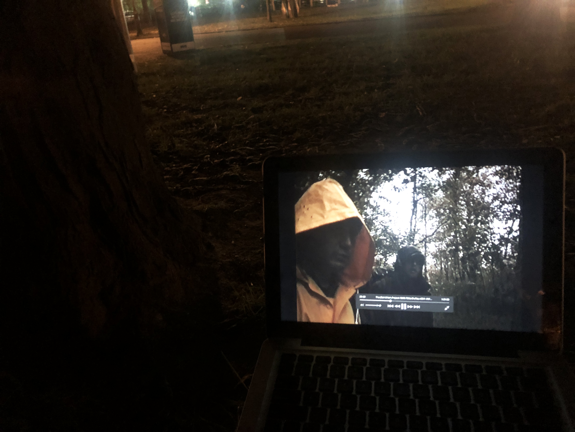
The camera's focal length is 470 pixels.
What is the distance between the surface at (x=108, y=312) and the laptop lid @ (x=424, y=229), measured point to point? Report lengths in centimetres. about 38.6 cm
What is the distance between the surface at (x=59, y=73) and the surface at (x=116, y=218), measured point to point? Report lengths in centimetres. about 18.2 cm
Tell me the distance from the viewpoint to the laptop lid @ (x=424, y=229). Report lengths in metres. about 0.514 m
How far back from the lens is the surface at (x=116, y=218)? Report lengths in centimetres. about 59.3 cm
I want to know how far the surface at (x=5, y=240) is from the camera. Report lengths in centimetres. about 55.0 cm
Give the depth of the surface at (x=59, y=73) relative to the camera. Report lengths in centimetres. about 55.0 cm
